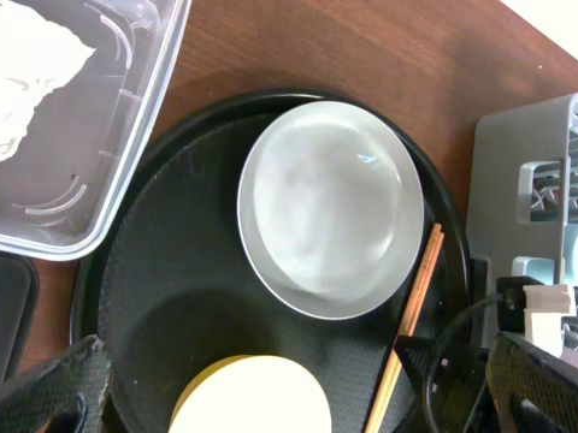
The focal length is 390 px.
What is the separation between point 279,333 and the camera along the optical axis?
1.077 ft

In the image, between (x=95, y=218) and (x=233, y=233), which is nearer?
(x=95, y=218)

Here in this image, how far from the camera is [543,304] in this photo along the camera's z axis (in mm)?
264

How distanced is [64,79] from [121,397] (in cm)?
21.8

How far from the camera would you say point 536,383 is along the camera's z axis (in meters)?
0.075

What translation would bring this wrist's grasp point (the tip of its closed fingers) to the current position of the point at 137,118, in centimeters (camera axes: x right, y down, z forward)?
(-7.6, -8.2, 9.9)

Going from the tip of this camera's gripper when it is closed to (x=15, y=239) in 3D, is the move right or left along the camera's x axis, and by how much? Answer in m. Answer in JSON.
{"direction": "left", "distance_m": 0.120}

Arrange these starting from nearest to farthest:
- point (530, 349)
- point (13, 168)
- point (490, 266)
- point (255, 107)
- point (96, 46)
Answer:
point (530, 349), point (13, 168), point (96, 46), point (255, 107), point (490, 266)

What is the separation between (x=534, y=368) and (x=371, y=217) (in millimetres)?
301

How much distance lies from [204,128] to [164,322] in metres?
0.149

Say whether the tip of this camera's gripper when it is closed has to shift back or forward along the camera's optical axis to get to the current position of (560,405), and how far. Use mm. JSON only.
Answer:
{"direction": "back", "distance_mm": 27}

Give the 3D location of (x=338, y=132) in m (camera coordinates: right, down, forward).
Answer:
(0.045, -0.075, 0.352)

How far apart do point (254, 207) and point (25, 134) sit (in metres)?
0.164

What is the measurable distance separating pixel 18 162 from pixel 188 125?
0.362 feet

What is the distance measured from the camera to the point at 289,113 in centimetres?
32.9

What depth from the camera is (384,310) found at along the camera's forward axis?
376 mm

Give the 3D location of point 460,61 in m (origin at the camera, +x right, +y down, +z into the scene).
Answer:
(0.202, -0.182, 0.450)

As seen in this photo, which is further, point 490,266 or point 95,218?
point 490,266

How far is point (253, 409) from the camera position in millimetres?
269

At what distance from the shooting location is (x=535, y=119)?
399 millimetres

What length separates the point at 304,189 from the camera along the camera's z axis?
0.344 m

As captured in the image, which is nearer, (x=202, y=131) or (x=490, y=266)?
(x=202, y=131)

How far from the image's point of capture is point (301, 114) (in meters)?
0.337

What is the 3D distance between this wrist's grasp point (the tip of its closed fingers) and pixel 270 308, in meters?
0.236

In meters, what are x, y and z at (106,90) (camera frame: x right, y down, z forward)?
(-0.129, -0.089, 0.280)

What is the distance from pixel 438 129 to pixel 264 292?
0.266 m

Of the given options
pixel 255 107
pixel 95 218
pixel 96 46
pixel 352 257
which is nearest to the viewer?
pixel 95 218
